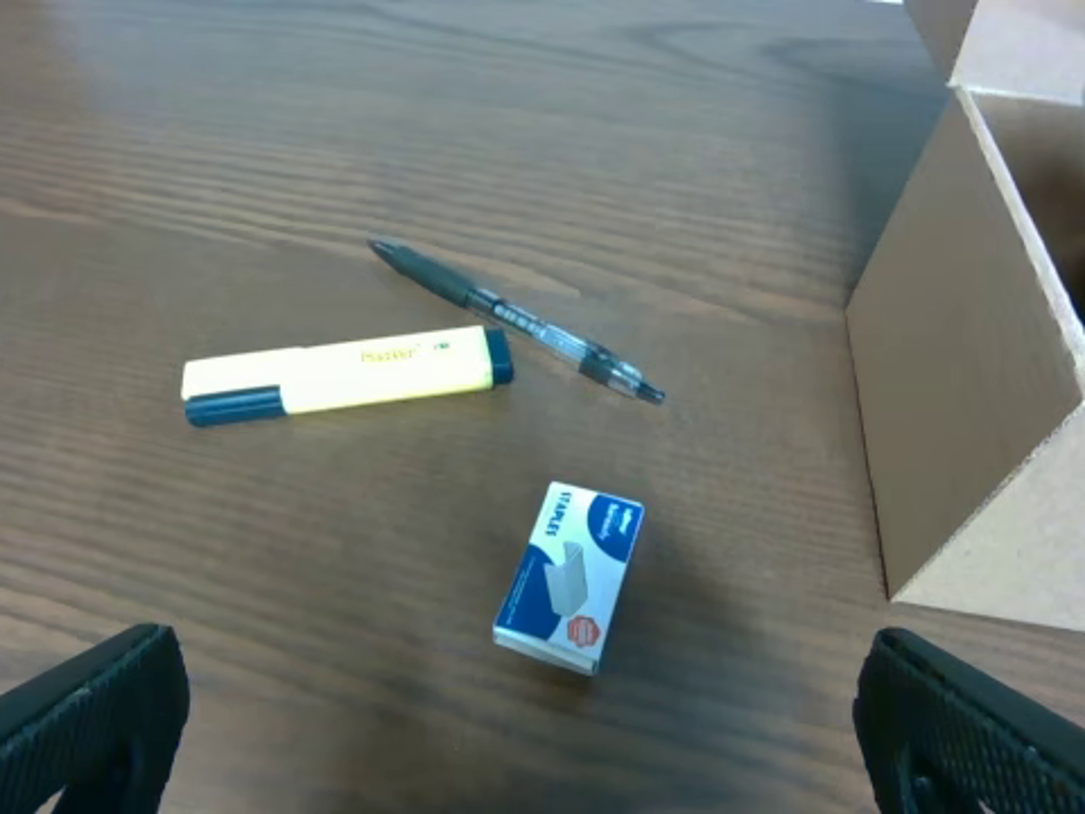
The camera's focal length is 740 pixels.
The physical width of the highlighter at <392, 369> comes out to 2.3 centimeters.
